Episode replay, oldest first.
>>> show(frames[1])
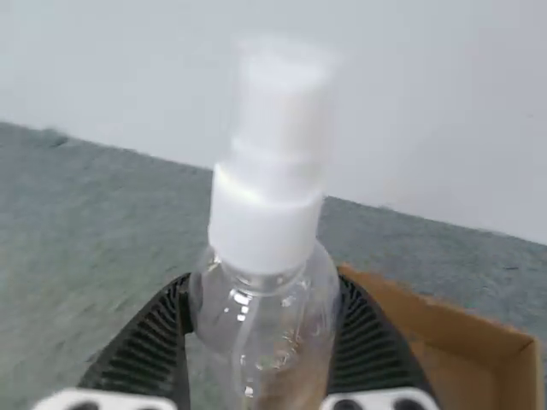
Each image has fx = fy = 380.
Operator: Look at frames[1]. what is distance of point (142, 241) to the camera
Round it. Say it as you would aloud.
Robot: thirty-eight centimetres
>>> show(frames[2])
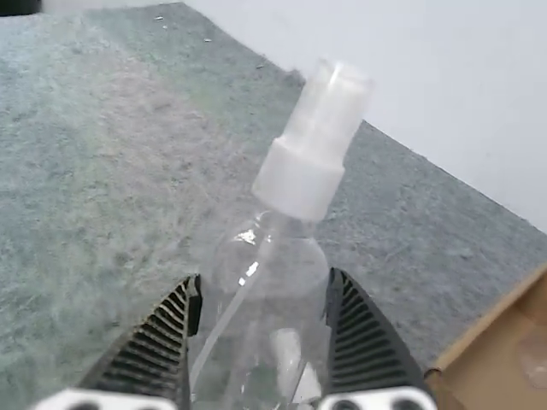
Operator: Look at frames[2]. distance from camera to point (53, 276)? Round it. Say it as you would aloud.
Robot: twenty-five centimetres
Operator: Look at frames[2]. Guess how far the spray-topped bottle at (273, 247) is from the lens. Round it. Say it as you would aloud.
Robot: twelve centimetres
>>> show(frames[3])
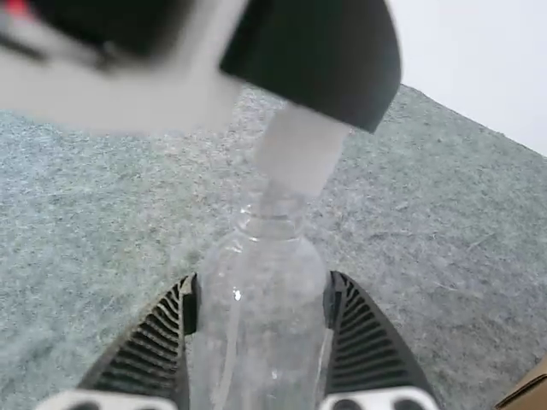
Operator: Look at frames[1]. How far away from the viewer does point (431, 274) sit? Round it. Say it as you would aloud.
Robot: thirty-six centimetres
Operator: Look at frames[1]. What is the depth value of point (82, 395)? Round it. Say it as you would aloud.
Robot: seven centimetres
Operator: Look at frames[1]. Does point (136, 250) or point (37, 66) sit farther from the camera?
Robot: point (37, 66)
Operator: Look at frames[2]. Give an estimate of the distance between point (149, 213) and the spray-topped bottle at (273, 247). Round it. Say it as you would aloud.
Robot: twenty-two centimetres
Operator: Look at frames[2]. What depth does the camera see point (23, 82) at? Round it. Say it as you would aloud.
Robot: forty-one centimetres
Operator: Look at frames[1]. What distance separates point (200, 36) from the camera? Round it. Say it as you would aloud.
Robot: thirty-six centimetres
